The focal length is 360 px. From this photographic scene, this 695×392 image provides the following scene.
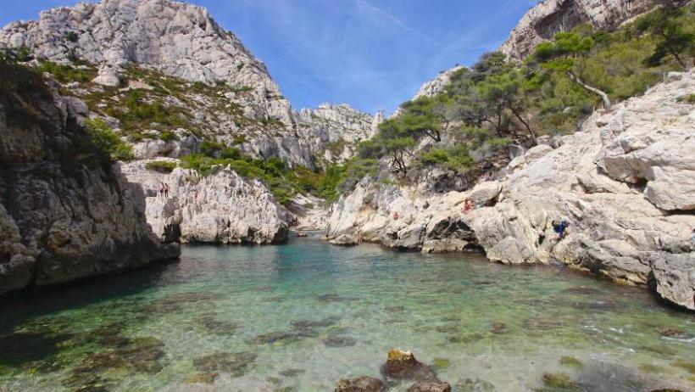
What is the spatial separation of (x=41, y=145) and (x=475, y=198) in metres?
25.4

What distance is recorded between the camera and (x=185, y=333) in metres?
9.80

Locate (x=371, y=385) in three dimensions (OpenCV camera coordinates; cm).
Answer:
(45, 350, 664)

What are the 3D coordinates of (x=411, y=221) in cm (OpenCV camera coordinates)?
(575, 225, 3228)

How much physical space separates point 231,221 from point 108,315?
29.8 metres

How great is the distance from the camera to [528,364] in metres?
7.40

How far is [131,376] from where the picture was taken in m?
7.17

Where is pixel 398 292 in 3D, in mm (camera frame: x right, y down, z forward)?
(2080, 3902, 14570)

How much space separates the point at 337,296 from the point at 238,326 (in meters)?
4.56

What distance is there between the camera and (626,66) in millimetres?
35688

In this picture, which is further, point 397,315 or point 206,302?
point 206,302

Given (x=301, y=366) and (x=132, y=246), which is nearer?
(x=301, y=366)

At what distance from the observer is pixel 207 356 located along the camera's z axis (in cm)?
819

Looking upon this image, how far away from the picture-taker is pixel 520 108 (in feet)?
127

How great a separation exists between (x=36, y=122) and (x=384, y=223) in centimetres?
2912

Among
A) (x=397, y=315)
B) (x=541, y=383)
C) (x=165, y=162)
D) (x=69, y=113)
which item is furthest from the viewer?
(x=165, y=162)

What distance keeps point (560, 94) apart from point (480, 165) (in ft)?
36.1

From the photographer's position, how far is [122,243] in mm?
19453

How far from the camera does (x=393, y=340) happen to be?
9125 millimetres

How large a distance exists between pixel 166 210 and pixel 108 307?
2628 cm

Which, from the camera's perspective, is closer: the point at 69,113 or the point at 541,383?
the point at 541,383

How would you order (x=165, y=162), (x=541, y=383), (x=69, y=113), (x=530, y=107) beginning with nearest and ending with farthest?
(x=541, y=383), (x=69, y=113), (x=530, y=107), (x=165, y=162)

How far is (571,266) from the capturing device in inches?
690
